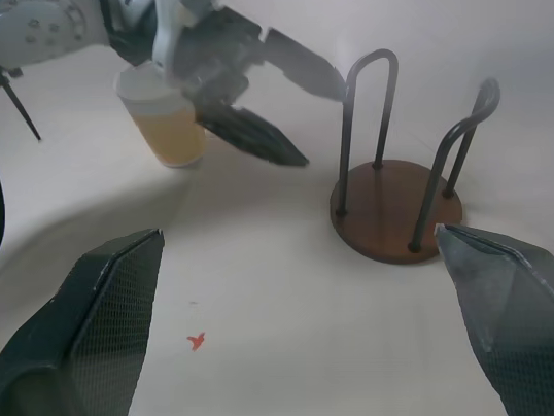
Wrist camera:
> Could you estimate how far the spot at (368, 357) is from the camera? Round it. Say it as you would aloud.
Twenty-six centimetres
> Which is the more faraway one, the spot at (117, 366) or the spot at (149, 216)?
The spot at (149, 216)
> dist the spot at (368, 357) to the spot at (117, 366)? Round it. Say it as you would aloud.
Twenty-two centimetres
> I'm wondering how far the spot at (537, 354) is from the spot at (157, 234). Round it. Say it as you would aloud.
Eight centimetres
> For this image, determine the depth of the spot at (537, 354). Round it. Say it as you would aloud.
Seven centimetres
